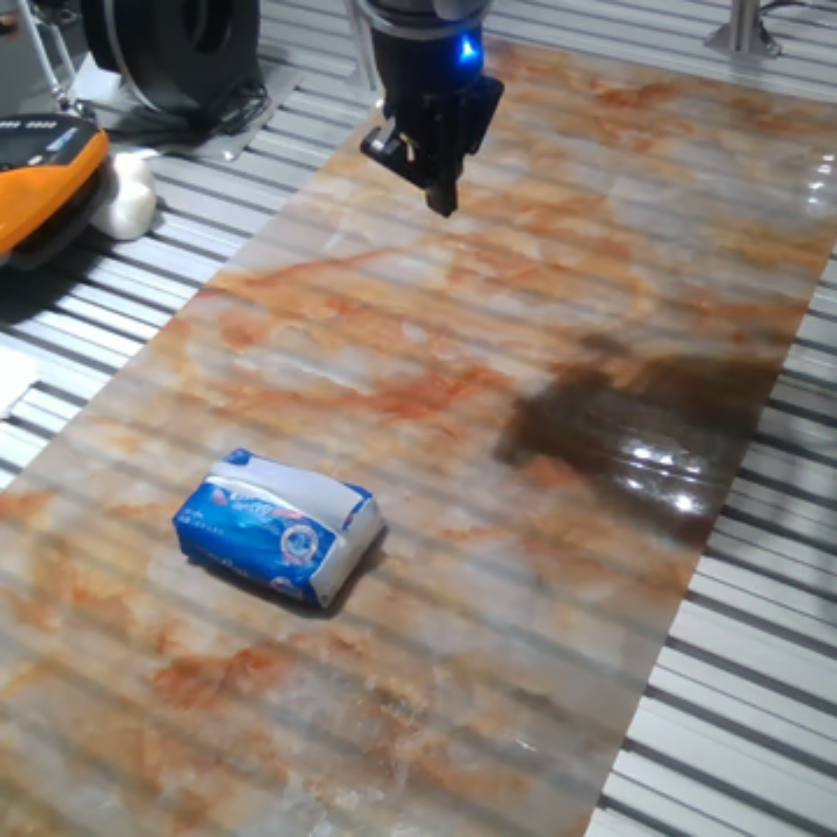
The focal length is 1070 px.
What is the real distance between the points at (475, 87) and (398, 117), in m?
0.073
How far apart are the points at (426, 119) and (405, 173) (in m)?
0.041
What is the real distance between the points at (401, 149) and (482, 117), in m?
0.084
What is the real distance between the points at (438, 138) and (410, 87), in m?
0.054
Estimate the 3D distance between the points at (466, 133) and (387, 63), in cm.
9.1
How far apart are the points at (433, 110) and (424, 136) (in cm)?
2.1
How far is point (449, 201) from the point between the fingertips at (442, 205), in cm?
0.8
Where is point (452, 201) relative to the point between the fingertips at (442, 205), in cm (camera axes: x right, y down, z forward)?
0.8, -0.3, -0.6
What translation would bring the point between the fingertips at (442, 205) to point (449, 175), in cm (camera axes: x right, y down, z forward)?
0.9, -1.8, -2.5
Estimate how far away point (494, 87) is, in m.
0.797
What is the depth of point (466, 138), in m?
0.794
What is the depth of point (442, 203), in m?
0.827
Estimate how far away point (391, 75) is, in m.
0.720
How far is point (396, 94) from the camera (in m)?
0.729
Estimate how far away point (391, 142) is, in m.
0.750
